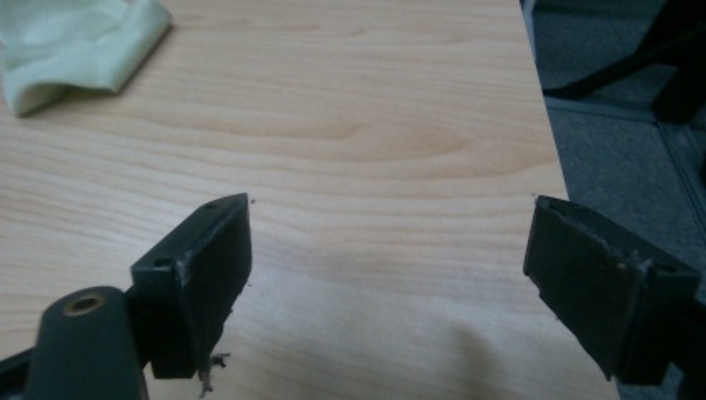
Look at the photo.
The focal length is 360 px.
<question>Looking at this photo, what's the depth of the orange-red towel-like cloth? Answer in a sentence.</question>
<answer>I can't spot any orange-red towel-like cloth.</answer>
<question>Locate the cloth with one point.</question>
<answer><75, 50></answer>
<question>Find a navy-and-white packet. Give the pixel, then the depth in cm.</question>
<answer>I'd need a view that shows the navy-and-white packet, and this one doesn't.</answer>
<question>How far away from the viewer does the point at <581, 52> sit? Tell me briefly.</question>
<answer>About 123.7 centimetres.</answer>
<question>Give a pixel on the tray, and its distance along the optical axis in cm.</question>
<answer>I can't spot any tray.</answer>
